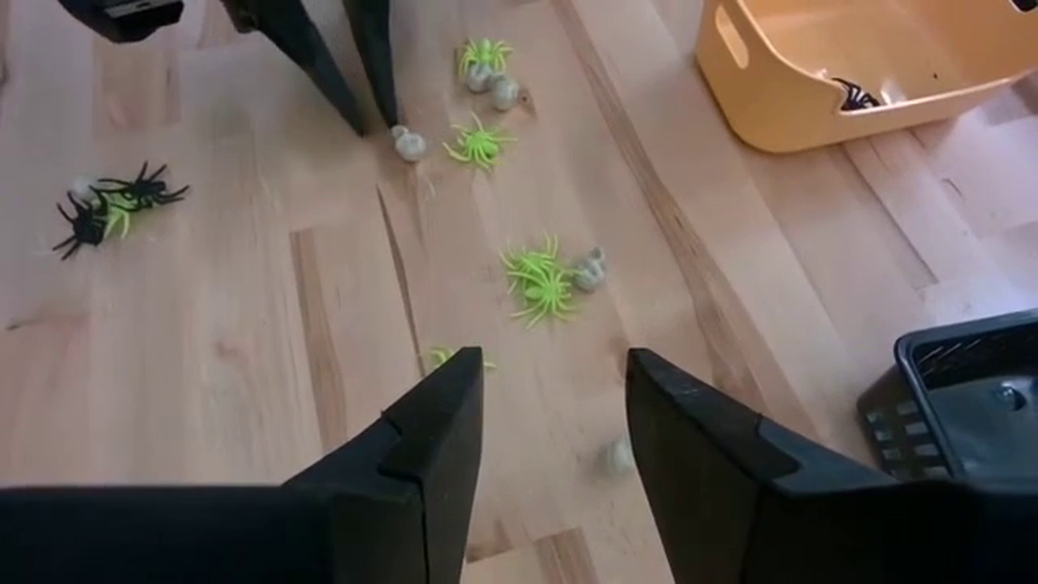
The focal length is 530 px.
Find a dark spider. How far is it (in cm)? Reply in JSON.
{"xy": [88, 224], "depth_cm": 23.7}
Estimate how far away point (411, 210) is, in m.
0.246
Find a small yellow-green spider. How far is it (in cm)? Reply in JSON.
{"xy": [488, 54], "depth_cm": 28.1}
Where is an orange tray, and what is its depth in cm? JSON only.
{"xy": [931, 54], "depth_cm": 28.1}
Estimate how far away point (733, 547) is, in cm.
6.7
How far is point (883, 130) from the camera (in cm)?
25.0
